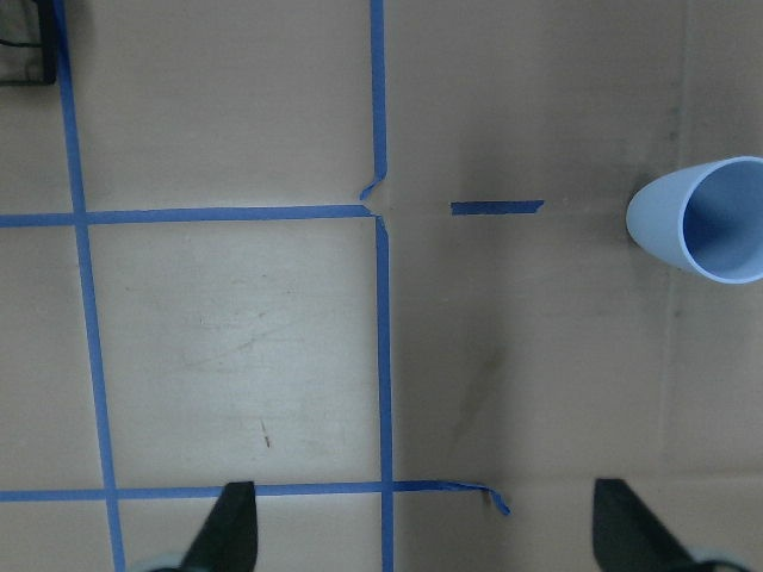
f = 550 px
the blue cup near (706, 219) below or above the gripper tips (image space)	above
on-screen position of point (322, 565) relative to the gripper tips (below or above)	below
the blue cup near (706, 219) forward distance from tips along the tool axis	275 mm
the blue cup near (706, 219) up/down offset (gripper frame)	82 mm up
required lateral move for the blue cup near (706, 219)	right
